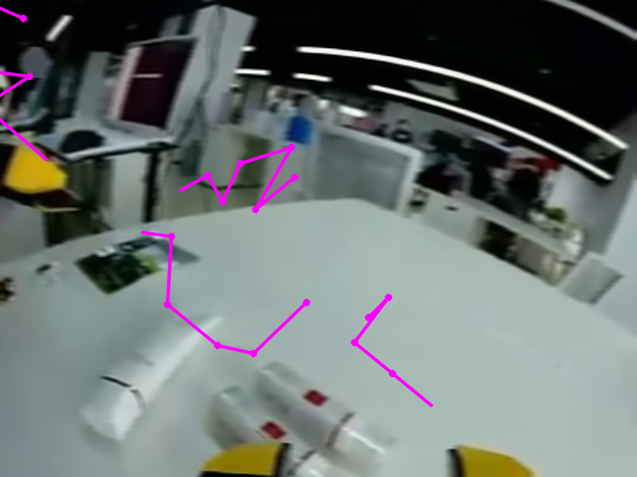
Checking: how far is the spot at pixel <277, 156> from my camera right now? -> Approx. 3.06 m.
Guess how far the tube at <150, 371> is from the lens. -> Approx. 0.22 m.
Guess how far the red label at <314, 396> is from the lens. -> Approx. 0.23 m.
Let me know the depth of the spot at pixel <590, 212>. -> Approx. 3.60 m.
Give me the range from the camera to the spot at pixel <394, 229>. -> Approx. 0.90 m.
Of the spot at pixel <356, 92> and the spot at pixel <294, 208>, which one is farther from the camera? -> The spot at pixel <356, 92>.
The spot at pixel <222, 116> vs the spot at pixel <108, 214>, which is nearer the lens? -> The spot at pixel <108, 214>.
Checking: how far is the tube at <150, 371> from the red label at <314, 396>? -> Approx. 0.13 m.
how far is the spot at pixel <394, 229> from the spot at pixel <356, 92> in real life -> Approx. 4.65 m.
